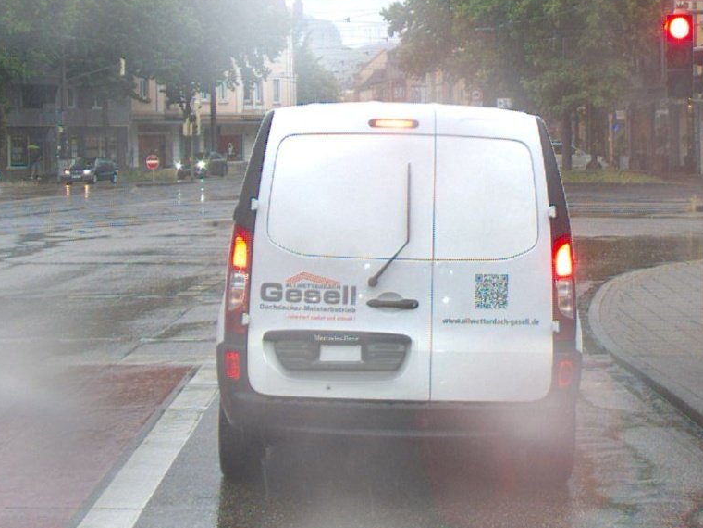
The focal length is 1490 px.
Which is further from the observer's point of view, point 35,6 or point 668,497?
point 35,6

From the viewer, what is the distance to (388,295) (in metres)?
6.87

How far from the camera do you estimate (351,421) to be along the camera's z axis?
6.89 m

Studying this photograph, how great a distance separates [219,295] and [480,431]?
53.0 inches

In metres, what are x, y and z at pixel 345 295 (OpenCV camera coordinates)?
(-0.02, 0.13, 6.87)

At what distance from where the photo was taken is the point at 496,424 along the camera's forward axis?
6.79m

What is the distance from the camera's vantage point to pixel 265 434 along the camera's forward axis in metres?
6.86

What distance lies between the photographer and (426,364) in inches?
270

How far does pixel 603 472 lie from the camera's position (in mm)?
6760

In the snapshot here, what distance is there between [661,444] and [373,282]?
2.36m

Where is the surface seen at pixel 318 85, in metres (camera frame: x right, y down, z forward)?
(-0.15, -0.78, 6.90)

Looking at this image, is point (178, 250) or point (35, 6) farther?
point (35, 6)

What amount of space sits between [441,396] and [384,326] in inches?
15.7

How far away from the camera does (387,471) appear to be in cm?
681

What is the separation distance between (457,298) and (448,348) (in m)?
0.22

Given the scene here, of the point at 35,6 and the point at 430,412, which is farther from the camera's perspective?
the point at 35,6

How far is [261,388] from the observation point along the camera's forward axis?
6.92 meters

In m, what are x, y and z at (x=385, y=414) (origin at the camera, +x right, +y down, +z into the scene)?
(0.15, 0.65, 6.80)

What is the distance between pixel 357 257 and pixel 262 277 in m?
0.45

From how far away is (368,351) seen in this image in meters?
6.86

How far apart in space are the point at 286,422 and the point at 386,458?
48cm
